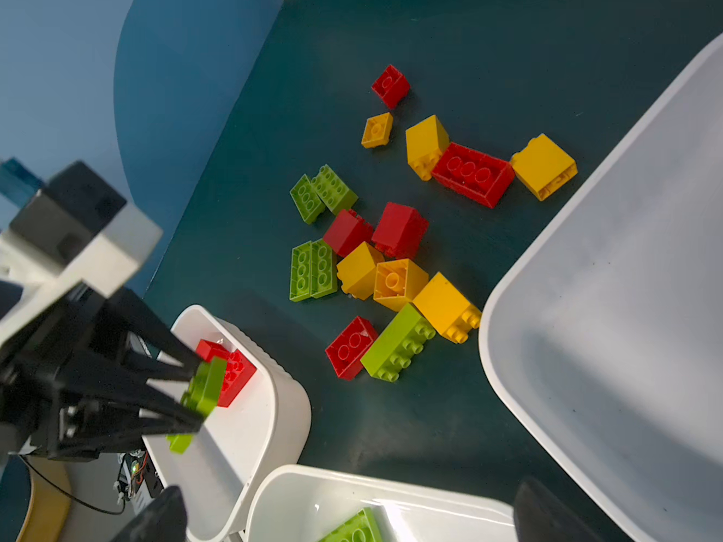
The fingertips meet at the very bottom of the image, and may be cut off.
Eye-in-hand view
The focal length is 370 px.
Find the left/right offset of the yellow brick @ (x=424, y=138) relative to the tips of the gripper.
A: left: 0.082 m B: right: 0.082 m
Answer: B
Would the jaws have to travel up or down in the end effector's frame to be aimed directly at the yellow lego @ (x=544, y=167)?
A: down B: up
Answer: B
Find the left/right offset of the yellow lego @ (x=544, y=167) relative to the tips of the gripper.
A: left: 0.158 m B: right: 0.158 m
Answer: B
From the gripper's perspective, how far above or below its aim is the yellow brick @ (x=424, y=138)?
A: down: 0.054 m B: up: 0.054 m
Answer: B
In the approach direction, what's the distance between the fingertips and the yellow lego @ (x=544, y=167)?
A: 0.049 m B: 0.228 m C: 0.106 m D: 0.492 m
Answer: B
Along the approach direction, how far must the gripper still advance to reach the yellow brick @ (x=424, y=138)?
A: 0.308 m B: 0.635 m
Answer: A
